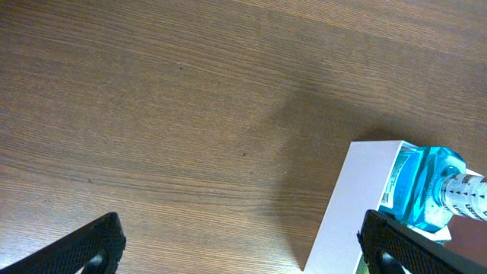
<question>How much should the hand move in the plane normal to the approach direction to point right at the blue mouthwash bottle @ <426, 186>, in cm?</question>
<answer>The in-plane displacement from the gripper axis to the blue mouthwash bottle @ <426, 186> amounts to 15.9cm right and 6.0cm down.</answer>
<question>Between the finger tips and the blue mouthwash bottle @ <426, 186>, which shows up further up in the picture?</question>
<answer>In the picture, the blue mouthwash bottle @ <426, 186> appears further up.</answer>
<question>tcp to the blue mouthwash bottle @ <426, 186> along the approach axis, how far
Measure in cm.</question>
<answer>About 10.1cm, forward only.</answer>
